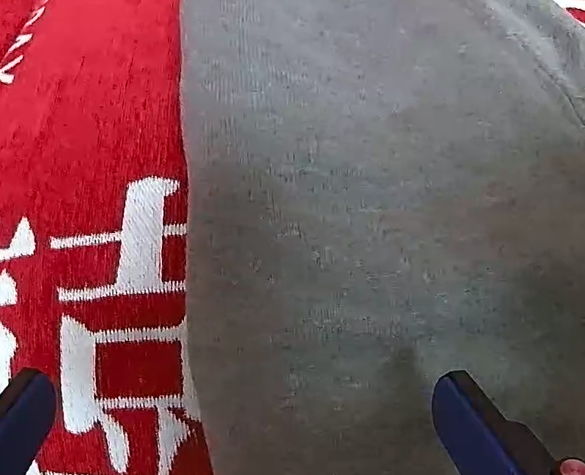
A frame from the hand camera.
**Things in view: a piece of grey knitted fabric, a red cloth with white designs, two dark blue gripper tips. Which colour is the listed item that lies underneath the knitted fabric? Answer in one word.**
Red

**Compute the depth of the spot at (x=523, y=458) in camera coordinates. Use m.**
~0.074 meters

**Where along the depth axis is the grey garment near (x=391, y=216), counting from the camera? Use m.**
~0.144 meters

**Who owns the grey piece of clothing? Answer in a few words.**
Can't tell from the photo.

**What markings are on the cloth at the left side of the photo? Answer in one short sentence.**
It has bold white shapes that look like written characters.

